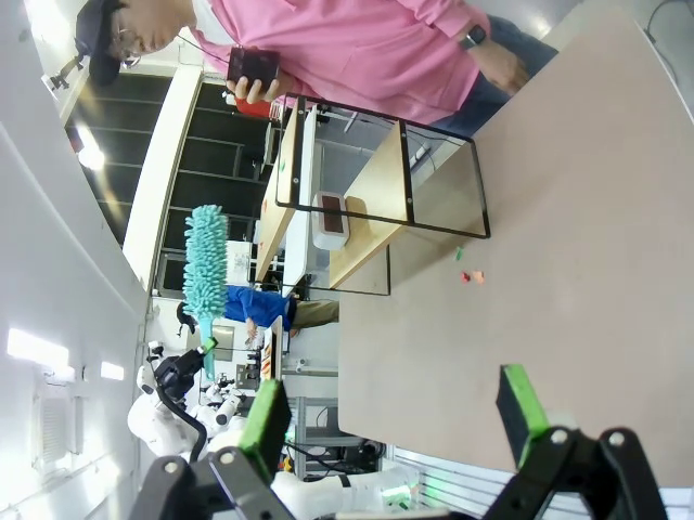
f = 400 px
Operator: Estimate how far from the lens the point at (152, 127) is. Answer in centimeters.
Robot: about 554.0 cm
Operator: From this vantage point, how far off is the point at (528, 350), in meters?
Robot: about 0.510 m
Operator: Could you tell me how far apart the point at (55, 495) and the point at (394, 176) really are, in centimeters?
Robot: about 314.3 cm
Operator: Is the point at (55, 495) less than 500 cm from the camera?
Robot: yes
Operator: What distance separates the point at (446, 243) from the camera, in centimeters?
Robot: about 74.9 cm
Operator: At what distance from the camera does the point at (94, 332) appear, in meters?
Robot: about 3.199 m
